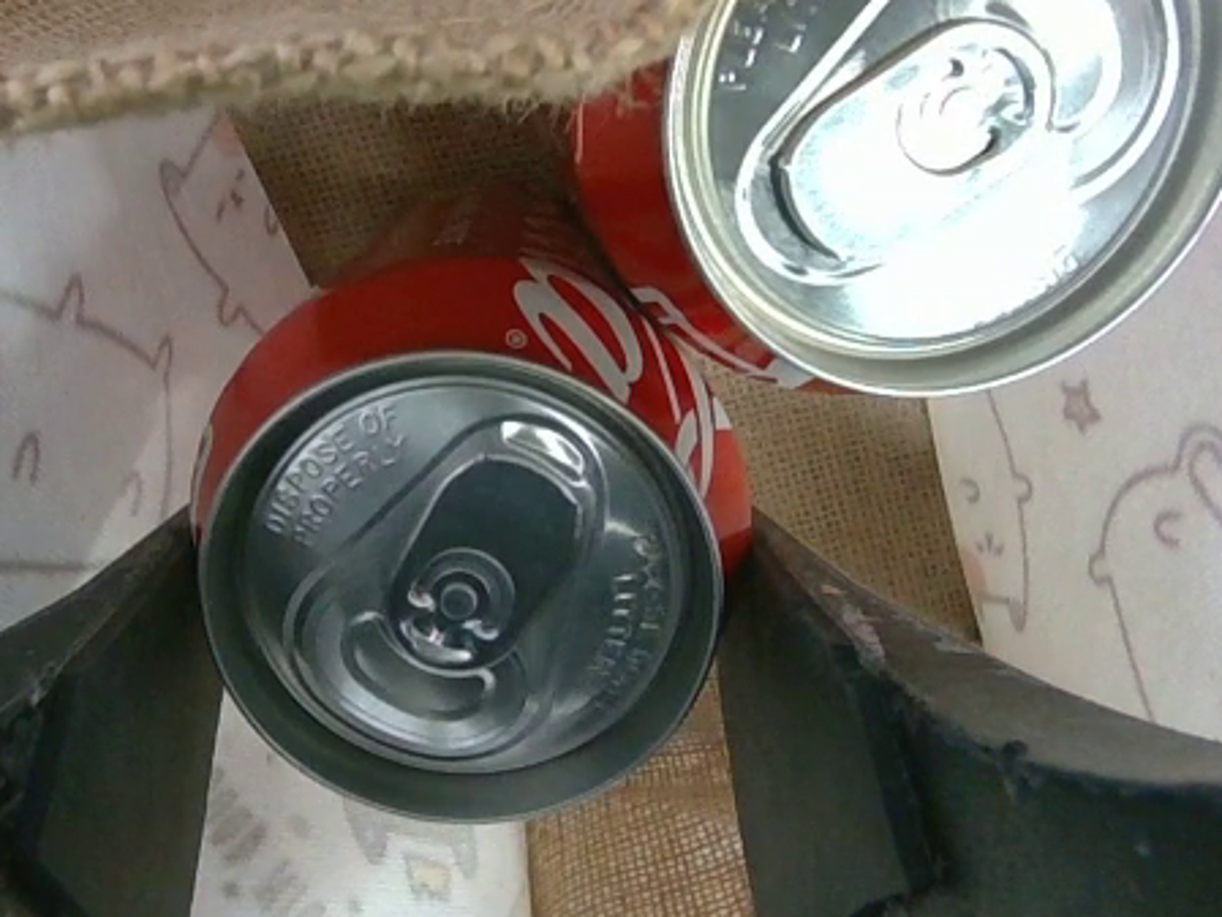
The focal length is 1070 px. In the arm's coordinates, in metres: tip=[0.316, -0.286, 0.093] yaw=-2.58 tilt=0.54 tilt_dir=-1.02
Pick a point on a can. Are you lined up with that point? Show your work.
Can: at (469, 502)
Going straight down, the gripper lands at: (473, 521)
Offset right in the image ≈ 0.000 m
Offset up in the image ≈ 0.023 m
Image right, in the arm's axes = (cos(yaw), sin(yaw)) = (cos(-2.58), sin(-2.58)) = (-0.846, -0.533)
Image up, in the arm's axes = (-sin(yaw), cos(yaw)) = (0.533, -0.846)
Move = offset right × image right + offset up × image up = 0.000 × (-0.846, -0.533) + 0.023 × (0.533, -0.846) = (0.012, -0.019) m
Goal = tip + move = (0.316, -0.286) + (0.012, -0.019) = (0.328, -0.305) m
Length of the move = √(0.012² + (-0.019)²) = 0.022 m
Lined up (within 0.02 m)? 0.022 ≥ 0.02, so no
